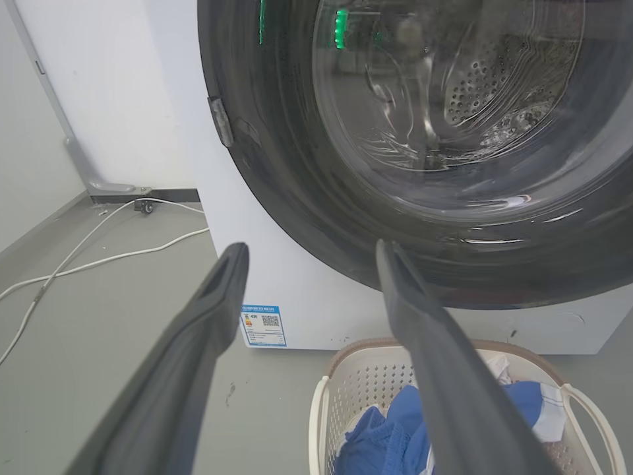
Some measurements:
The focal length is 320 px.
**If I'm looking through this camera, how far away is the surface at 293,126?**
It's roughly 323 millimeters from the lens.

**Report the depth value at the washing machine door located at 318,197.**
Estimated at 355 millimeters.

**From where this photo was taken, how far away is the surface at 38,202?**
925 millimeters, roughly.

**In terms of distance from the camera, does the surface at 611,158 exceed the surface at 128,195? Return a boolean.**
false

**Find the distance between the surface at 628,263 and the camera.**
Depth: 322 millimeters.

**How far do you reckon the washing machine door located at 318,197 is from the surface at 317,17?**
That's roughly 172 millimeters.

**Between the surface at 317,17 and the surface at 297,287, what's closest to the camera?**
The surface at 317,17 is nearer the lens.

